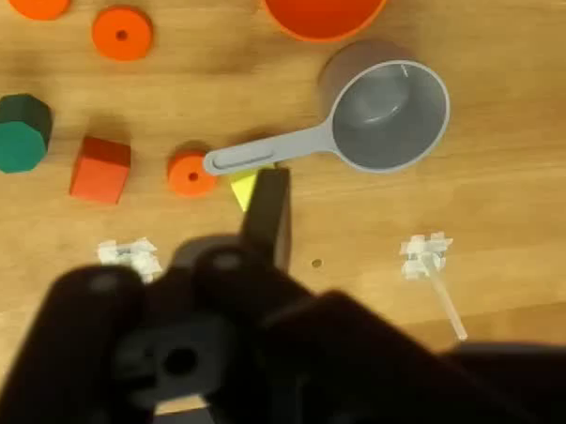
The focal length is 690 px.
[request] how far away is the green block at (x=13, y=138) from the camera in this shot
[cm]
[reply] 42.2
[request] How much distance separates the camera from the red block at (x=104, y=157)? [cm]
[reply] 46.1
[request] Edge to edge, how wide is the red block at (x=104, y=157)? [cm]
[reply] 3.4
